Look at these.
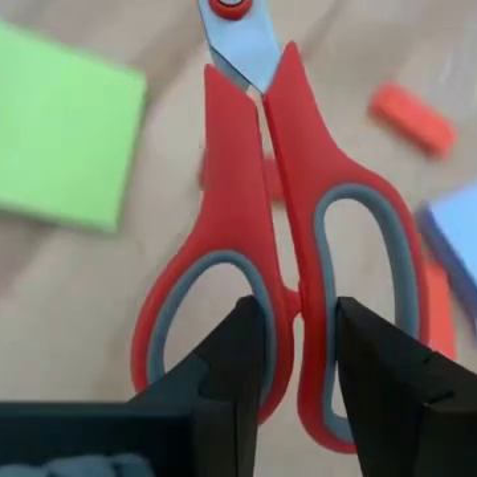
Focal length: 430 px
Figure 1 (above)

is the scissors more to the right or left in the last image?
right

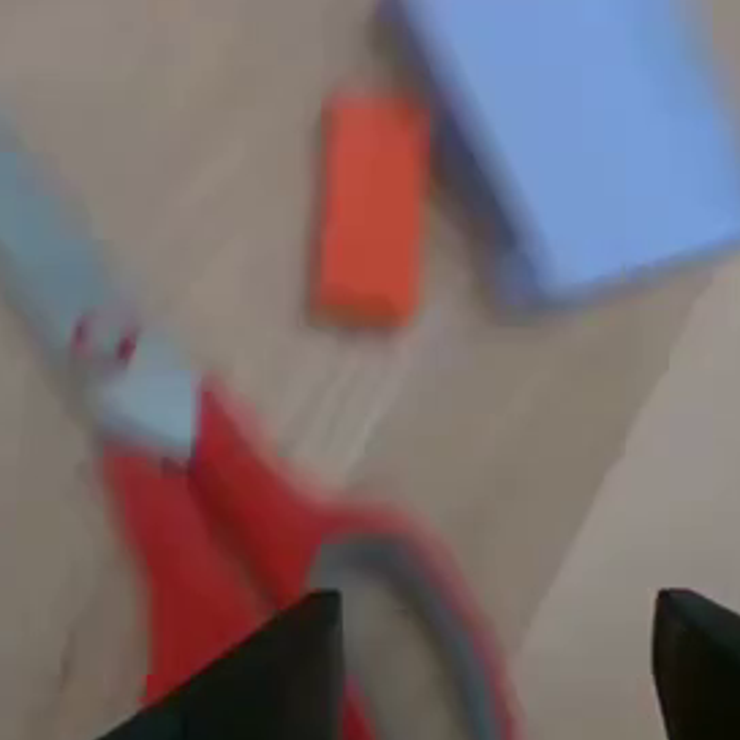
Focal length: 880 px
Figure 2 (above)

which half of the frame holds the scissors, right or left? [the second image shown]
left

